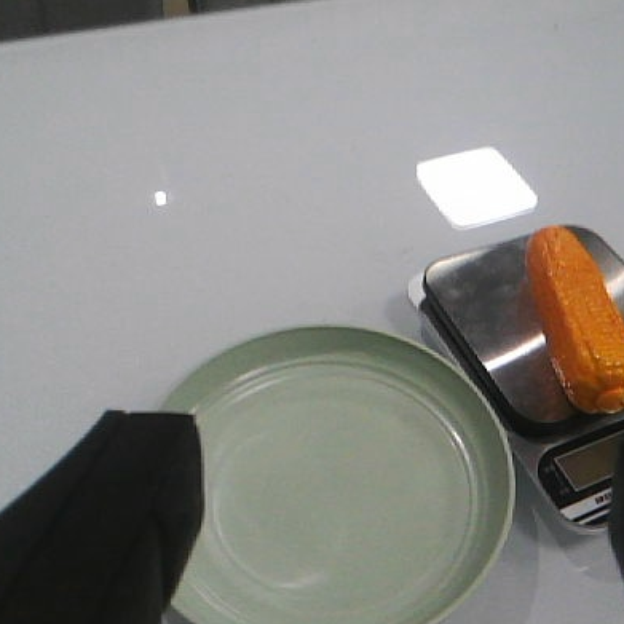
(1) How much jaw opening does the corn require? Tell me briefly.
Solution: The span of the corn from edge to edge is 4.1 centimetres.
